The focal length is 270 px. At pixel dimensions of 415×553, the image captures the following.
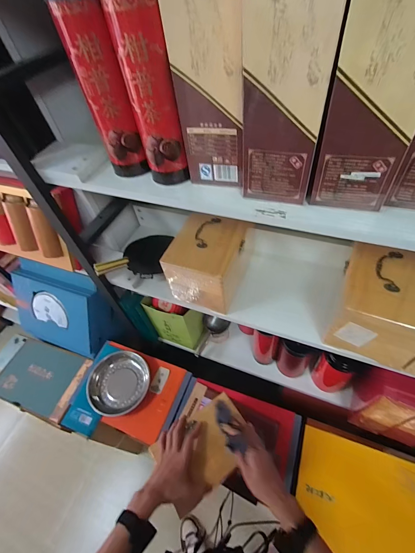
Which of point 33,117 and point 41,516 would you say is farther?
point 41,516

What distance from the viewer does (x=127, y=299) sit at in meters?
0.855

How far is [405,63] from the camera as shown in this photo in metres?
0.247

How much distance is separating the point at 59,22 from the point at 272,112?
0.285 m

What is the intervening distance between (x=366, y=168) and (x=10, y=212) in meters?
0.814

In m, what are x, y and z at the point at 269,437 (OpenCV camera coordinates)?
(0.171, 0.447, 0.749)

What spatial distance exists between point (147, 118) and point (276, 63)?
7.27 inches

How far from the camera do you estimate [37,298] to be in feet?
3.292

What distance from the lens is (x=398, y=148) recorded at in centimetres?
29.9

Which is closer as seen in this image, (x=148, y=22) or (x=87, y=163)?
(x=148, y=22)

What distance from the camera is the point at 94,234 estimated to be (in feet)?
2.280

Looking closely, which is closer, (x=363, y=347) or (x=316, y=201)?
(x=316, y=201)

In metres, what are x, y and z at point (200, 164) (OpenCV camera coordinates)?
(-0.012, -0.174, 0.422)

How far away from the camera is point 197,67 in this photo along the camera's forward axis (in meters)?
0.324

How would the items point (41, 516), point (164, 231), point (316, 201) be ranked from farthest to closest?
point (41, 516) > point (164, 231) > point (316, 201)

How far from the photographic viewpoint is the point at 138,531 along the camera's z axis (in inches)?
19.69

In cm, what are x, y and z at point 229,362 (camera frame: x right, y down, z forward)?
(7.7, 29.8, 93.0)

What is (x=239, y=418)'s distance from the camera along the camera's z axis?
0.653 m

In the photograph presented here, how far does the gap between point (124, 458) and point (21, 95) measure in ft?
5.602

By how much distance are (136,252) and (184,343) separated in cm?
34.2

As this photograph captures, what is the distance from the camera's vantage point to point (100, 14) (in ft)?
1.053

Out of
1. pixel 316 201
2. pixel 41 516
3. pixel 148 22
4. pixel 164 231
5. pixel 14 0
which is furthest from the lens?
pixel 41 516

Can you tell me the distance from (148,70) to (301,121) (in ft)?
0.651
